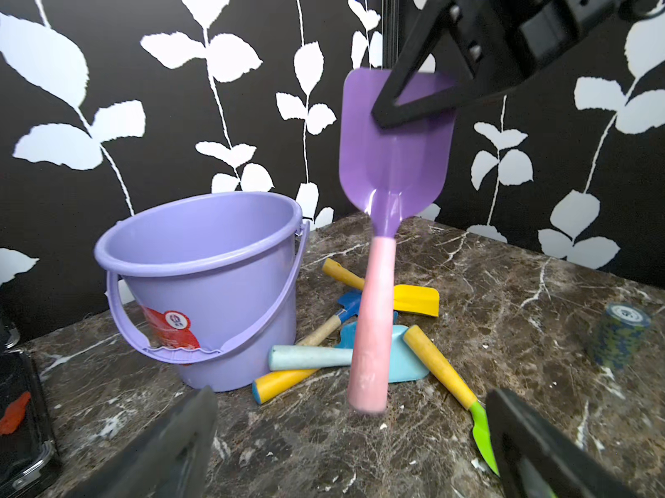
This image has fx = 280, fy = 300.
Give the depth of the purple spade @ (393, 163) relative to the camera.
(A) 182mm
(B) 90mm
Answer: A
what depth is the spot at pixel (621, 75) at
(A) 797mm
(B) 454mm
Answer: B
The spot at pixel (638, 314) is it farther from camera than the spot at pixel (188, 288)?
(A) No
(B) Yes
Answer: B
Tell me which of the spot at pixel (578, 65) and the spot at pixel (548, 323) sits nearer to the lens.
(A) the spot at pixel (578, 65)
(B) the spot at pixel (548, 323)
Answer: B
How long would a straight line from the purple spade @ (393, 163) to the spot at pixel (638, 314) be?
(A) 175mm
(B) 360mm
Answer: B
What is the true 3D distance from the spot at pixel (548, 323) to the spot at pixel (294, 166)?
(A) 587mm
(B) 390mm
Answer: A
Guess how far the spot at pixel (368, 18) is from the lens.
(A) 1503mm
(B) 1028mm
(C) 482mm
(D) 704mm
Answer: D
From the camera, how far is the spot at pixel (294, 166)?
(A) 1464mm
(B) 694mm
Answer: B
